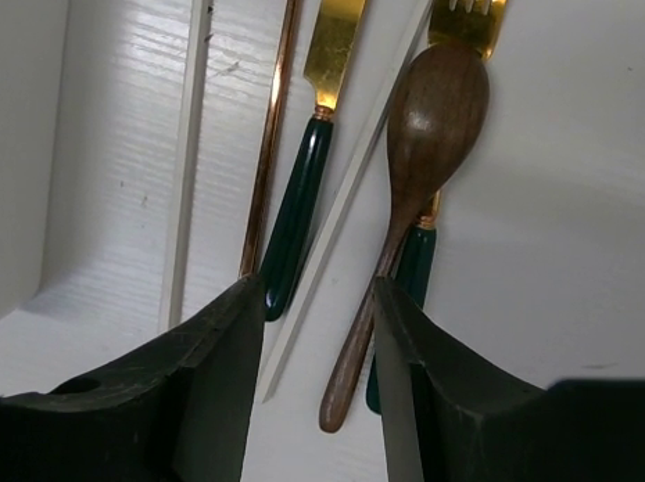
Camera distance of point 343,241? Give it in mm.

Somewhere near 211 mm.

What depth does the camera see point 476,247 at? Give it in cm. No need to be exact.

The camera is 21 cm from point 476,247.

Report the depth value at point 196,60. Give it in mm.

The depth is 196 mm.

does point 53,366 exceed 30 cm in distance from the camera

no

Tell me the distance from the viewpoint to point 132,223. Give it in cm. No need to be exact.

Looks like 22 cm.

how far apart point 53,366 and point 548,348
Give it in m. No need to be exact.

It's about 0.21 m.

